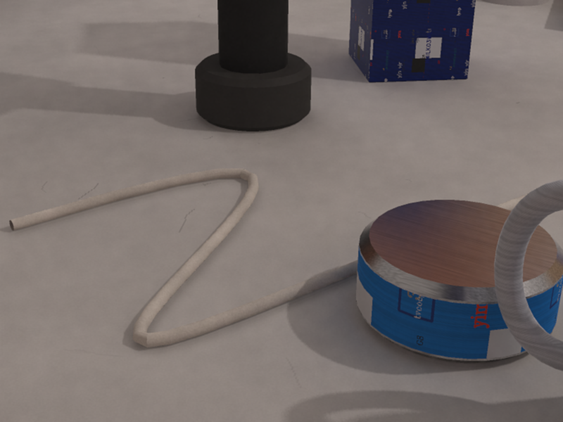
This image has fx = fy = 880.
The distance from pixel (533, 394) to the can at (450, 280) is 0.05 meters.
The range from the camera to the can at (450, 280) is 0.34 meters.
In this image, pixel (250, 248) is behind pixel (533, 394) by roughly 0.10 meters.
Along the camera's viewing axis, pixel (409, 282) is 0.34 meters out.
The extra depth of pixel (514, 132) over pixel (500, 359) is 0.23 meters.
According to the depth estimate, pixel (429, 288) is 0.34 meters from the camera.
